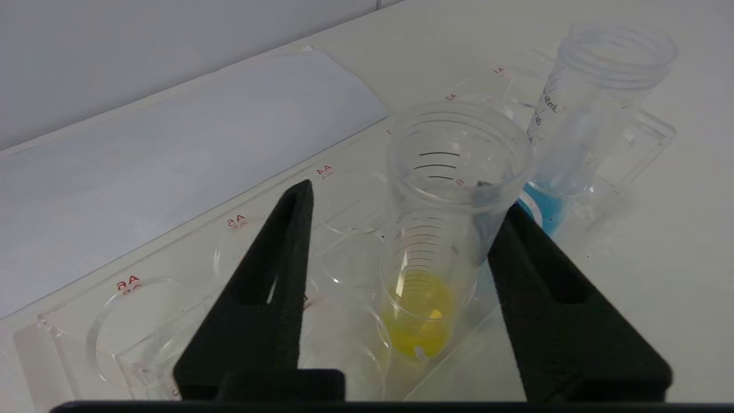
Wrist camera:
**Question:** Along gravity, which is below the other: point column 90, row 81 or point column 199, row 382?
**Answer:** point column 90, row 81

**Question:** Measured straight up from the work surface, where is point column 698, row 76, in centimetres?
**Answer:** 0.0 cm

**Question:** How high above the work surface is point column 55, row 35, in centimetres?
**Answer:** 5.0 cm

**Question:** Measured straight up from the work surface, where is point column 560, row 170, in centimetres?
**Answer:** 7.6 cm

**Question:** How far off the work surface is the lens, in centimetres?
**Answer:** 17.7 cm

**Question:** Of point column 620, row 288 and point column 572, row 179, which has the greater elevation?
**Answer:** point column 572, row 179

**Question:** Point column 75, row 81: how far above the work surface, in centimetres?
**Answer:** 2.1 cm

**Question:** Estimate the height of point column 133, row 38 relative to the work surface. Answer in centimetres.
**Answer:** 3.7 cm

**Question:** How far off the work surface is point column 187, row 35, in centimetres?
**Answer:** 2.7 cm

